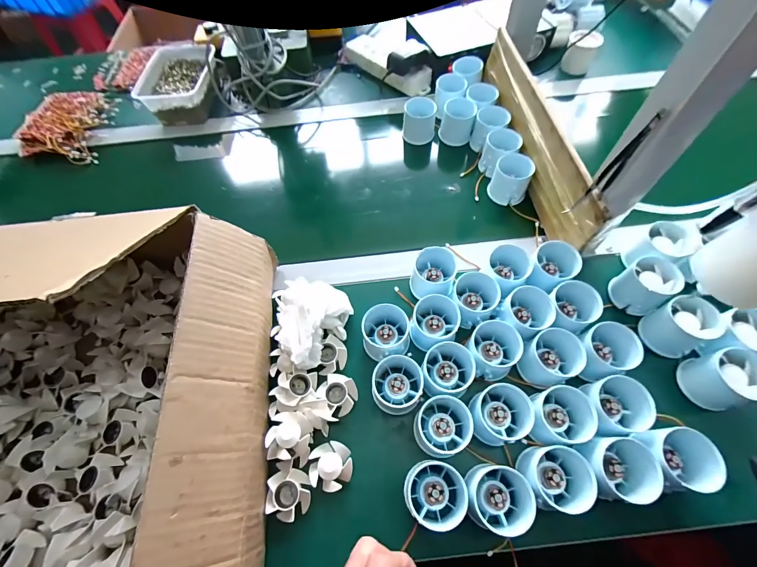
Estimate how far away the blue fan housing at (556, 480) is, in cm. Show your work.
Endpoints: (517, 470), (593, 470)
Physical size: about 6.9 cm
Size in the image = 593 - 517 = 76 px
Focal length: about 340 px
Distance = focal length * physical size / size in the image = 340 * 6.9 / 76 = 30.9 cm
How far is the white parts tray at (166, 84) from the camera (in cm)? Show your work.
Endpoints: (130, 92), (215, 93)
Physical size: about 16.2 cm
Size in the image = sqrt((215 - 130)^2 + (93 - 92)^2) = 85 px
Distance = focal length * physical size / size in the image = 340 * 16.2 / 85 = 64.8 cm
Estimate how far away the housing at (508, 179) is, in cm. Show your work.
Endpoints: (521, 153), (499, 205)
Physical size: about 8.1 cm
Size in the image = sqrt((521 - 499)^2 + (205 - 153)^2) = 56 px
Distance = focal length * physical size / size in the image = 340 * 8.1 / 56 = 49.2 cm
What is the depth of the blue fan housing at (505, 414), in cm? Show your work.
Endpoints: (468, 408), (534, 409)
Physical size: about 6.7 cm
Size in the image = sqrt((534 - 468)^2 + (409 - 408)^2) = 66 px
Distance = focal length * physical size / size in the image = 340 * 6.7 / 66 = 34.5 cm
